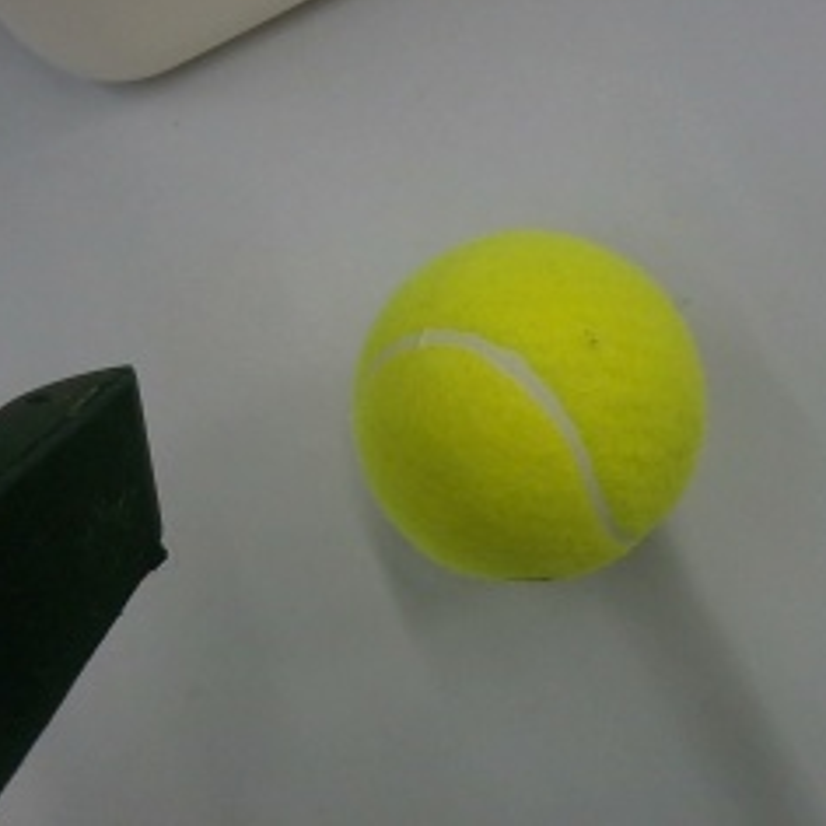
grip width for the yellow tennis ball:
0.061 m
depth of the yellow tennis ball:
0.118 m
